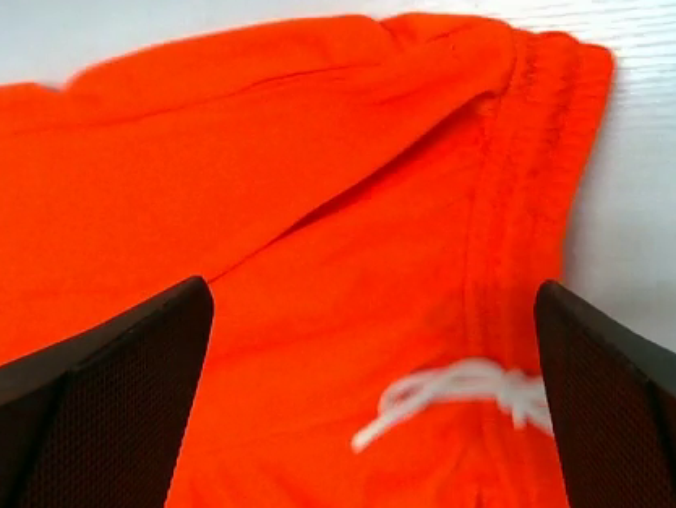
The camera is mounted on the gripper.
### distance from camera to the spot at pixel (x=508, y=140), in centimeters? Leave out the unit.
27.4

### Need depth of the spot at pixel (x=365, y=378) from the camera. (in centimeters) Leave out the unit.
32.4

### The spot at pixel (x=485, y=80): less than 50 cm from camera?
Yes.

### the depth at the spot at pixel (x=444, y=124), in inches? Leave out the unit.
11.4

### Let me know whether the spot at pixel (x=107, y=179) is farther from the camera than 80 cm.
No.

